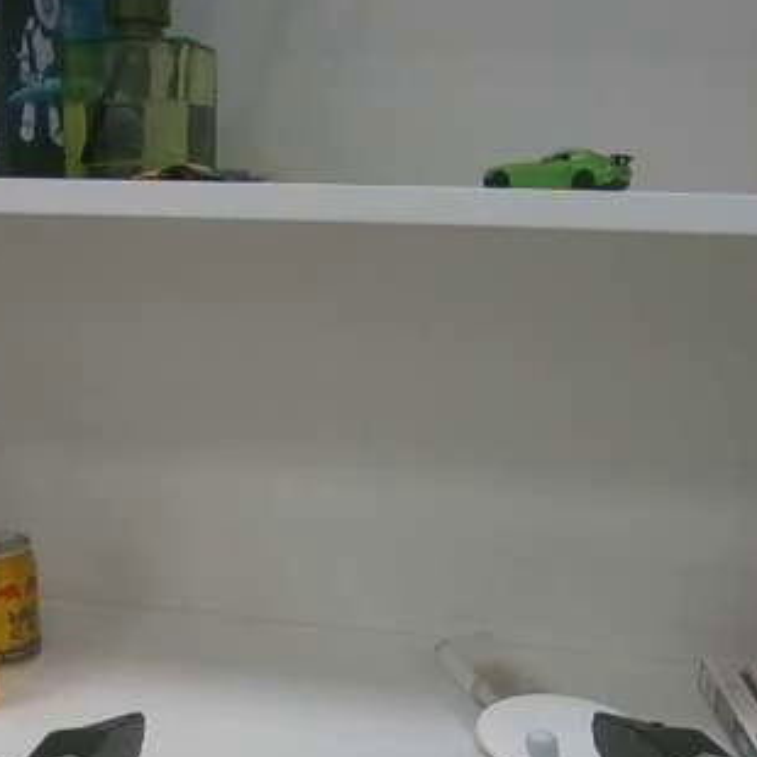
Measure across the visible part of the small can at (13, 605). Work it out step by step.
Physical span ≈ 9.8 cm
Edges: (10, 532), (17, 661)
Span in the image = √((17 - 10)² + (661 - 532)²) = 129 px
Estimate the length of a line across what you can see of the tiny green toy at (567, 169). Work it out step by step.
Physical span ≈ 7.8 cm
Edges: (489, 169), (631, 169)
Span in the image = 631 - 489 = 142 px
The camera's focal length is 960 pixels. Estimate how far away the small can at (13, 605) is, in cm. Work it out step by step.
Depth = focal length · physical span / span in the image = 960 · 9.8 / 129 = 72.9 cm
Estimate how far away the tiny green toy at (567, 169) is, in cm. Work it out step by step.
Depth = focal length · physical span / span in the image = 960 · 7.8 / 142 = 52.7 cm
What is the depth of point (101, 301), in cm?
77.4
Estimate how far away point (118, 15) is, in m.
0.595
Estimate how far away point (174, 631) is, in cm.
79.4
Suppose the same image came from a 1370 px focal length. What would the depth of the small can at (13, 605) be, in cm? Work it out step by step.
Depth = focal length · physical span / span in the image = 1370 · 9.8 / 129 = 104.1 cm
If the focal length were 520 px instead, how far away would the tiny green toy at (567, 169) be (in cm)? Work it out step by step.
Depth = focal length · physical span / span in the image = 520 · 7.8 / 142 = 28.6 cm
